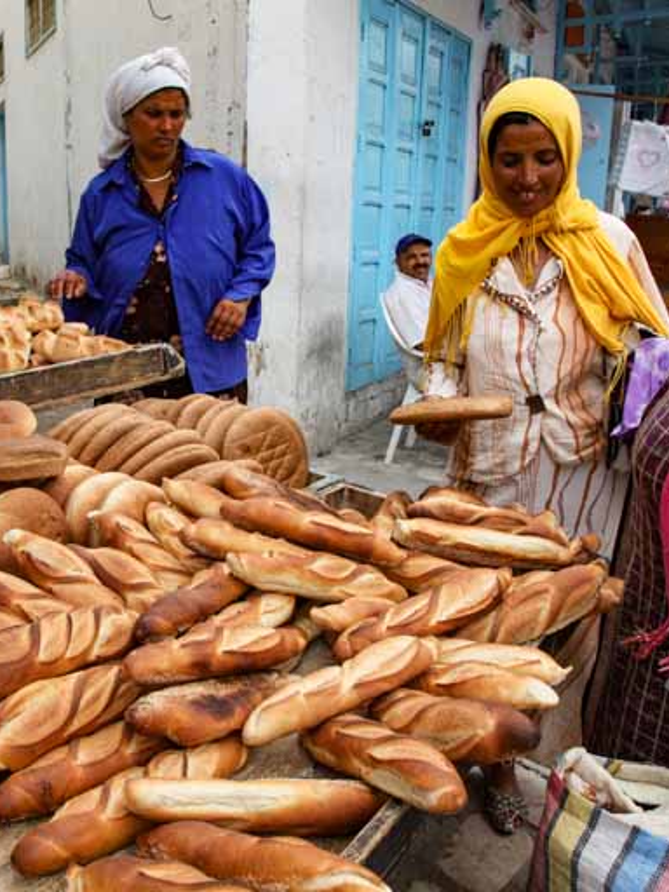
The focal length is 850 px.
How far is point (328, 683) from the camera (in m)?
1.269
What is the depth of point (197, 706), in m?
1.187
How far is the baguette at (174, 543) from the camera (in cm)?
171.2
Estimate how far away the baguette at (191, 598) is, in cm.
140.7
